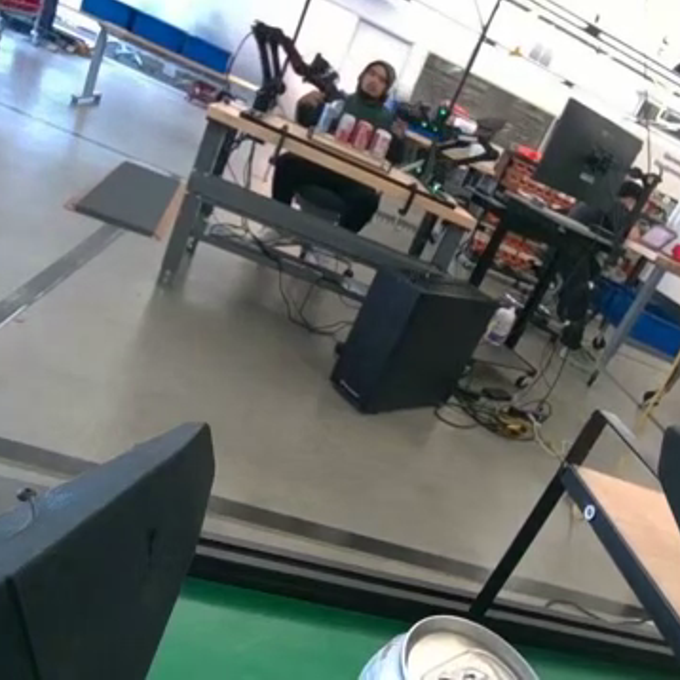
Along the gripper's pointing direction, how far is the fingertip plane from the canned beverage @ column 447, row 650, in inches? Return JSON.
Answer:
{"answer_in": 7.1}
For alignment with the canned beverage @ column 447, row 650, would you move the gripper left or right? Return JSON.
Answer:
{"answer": "right"}
